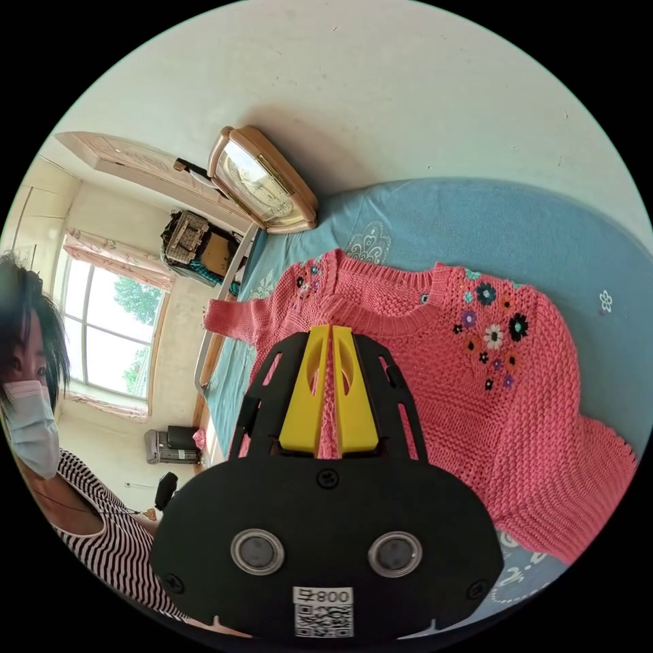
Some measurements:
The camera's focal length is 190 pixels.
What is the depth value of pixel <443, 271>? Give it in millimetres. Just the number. 203
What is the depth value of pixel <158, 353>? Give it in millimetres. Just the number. 1934
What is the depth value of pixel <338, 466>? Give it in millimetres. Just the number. 47
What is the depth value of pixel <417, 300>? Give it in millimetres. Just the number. 233
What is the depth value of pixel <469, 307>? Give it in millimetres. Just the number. 175
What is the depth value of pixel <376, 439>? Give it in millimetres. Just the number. 61
